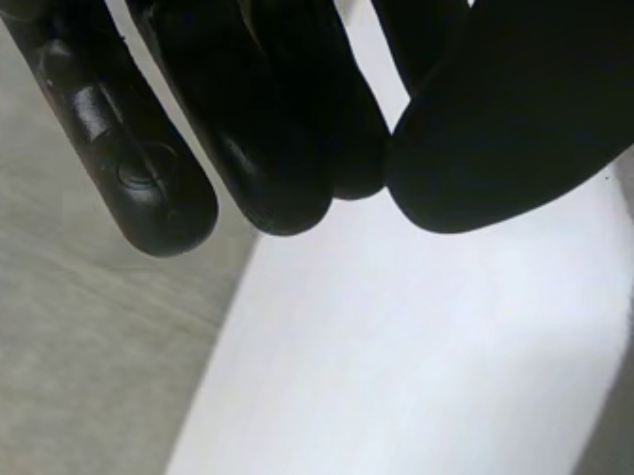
Does the camera see the point at (x=355, y=310) at a greater distance than the point at (x=221, y=360)?
Answer:
no
Estimate the distance between the camera and the point at (x=291, y=315). Answer in inches.
Answer:
23.7 inches
If I drew a straight line from the point at (x=119, y=327) to the point at (x=221, y=360), how long would it be (inches)?
Answer:
3.7 inches
What is the distance between the camera and the point at (x=29, y=234) (inches)?
Answer:
24.8 inches
How far do you reckon the point at (x=38, y=355) is from the point at (x=29, y=234) (inches)?
Answer:
3.9 inches
